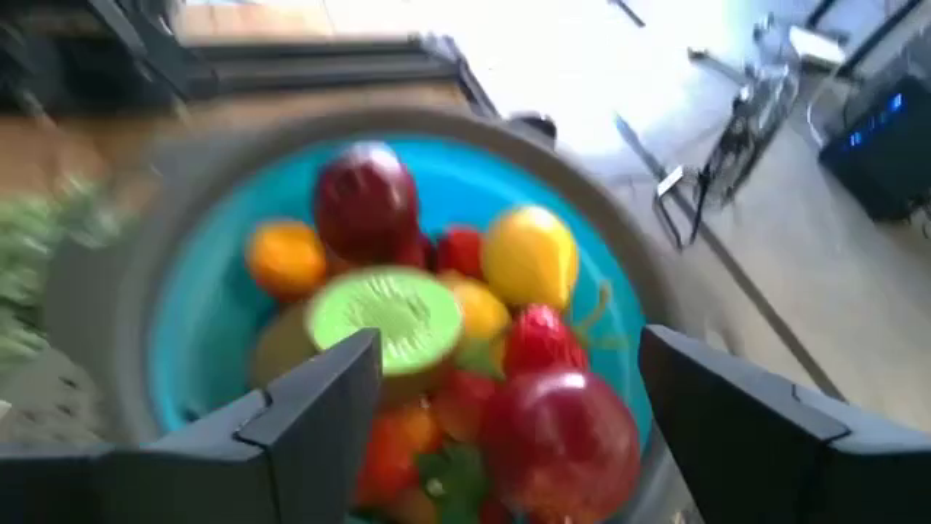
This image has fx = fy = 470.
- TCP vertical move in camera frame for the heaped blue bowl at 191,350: down
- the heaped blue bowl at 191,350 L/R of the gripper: left
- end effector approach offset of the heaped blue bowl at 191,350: 4.1 cm
